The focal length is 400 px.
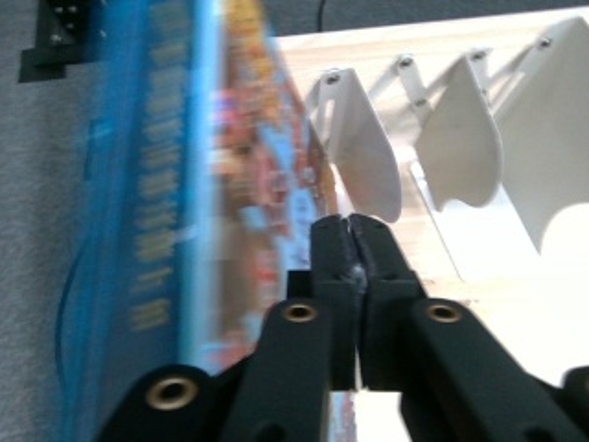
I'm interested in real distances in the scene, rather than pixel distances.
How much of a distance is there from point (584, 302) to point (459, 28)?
34.4 centimetres

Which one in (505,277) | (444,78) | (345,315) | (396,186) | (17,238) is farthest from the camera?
(17,238)

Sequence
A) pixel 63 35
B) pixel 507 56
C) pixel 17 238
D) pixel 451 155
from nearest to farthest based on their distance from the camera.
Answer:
pixel 451 155 → pixel 507 56 → pixel 17 238 → pixel 63 35

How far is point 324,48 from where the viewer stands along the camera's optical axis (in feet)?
1.54

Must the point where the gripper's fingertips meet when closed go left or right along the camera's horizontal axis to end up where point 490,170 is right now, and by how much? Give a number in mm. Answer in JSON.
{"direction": "right", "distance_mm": 123}

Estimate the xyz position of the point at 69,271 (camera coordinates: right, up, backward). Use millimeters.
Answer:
(-574, -129, -1033)

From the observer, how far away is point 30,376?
95.1cm

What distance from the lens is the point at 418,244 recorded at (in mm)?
387

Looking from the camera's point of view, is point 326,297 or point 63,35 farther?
point 63,35

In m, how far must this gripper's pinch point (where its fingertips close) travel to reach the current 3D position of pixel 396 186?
0.16

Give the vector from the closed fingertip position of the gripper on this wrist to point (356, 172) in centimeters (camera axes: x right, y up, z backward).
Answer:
(3.7, 4.8, -22.3)

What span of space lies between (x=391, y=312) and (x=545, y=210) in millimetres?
348

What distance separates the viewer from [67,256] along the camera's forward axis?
1045 millimetres

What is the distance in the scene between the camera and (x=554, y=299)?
368 millimetres

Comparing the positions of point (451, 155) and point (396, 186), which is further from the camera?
point (451, 155)

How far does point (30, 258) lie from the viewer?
1.05 meters

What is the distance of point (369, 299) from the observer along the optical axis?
0.263 ft

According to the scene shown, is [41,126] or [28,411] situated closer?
[28,411]

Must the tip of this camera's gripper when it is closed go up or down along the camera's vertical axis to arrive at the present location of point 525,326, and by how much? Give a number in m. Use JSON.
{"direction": "down", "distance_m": 0.092}

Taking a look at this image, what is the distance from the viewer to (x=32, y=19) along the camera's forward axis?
1.31m

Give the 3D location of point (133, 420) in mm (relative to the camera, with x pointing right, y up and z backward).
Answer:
(-21, -26, -53)

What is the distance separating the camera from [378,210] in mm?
311

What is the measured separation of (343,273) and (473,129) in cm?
24.5

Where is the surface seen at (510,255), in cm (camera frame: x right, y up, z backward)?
(21.2, -3.3, -38.2)

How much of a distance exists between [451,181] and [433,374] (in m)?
0.30

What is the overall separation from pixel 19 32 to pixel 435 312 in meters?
1.64

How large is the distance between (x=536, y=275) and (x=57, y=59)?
1.40 metres
